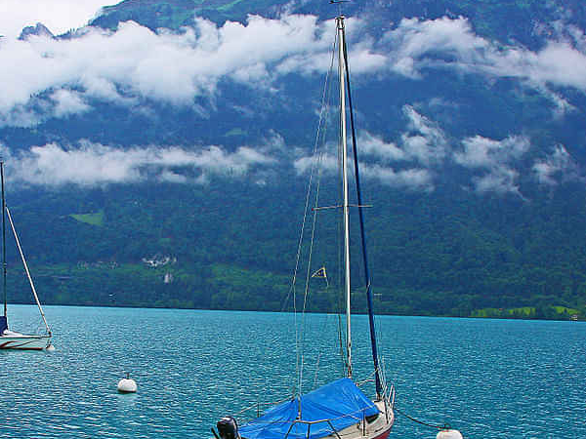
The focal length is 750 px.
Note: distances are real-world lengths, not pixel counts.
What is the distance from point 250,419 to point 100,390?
20926 millimetres

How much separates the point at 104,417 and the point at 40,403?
341 inches

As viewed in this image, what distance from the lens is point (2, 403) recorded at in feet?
189

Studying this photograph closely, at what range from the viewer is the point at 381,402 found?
4489cm

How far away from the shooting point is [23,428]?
4674 cm

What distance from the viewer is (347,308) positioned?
40.7 metres

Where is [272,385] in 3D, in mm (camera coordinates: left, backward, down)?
(2151, -74354, 16757)

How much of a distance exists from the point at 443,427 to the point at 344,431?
48.9ft

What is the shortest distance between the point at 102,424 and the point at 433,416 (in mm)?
26298

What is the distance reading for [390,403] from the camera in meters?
46.2

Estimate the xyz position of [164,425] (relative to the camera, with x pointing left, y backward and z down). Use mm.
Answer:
(8851, -50236, 14283)

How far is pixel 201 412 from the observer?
56.7 m

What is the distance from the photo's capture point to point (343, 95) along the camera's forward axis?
44.4 meters

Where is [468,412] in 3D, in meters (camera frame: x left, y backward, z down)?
(-14.39, -63.08, 16.10)

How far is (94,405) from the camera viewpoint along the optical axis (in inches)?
2293

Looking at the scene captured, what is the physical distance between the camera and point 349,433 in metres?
37.4
